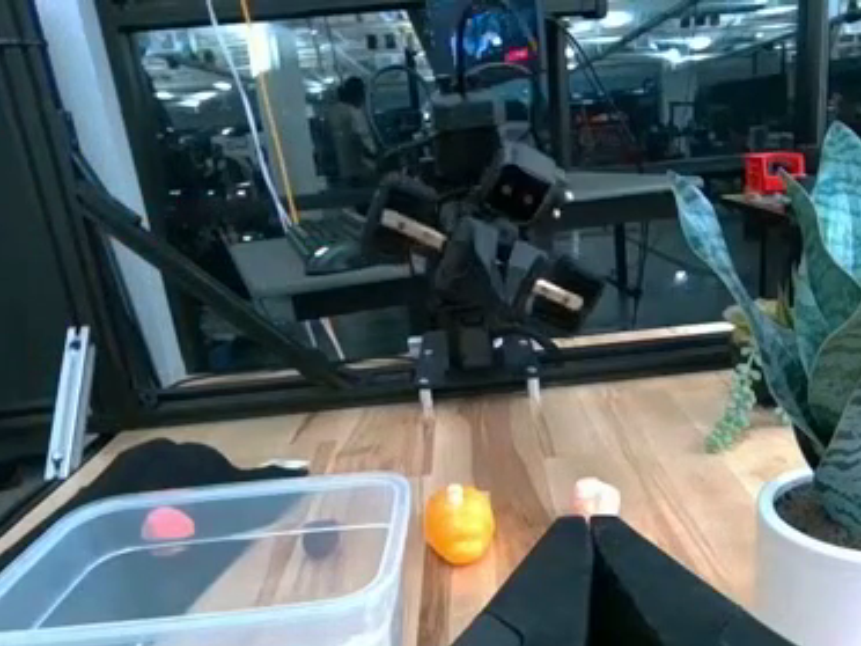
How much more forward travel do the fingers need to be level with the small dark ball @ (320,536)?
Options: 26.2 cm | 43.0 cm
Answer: 26.2 cm
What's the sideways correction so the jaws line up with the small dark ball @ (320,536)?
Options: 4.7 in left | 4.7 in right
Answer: 4.7 in left
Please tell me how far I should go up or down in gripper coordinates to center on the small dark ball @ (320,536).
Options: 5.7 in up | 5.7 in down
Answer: 5.7 in down
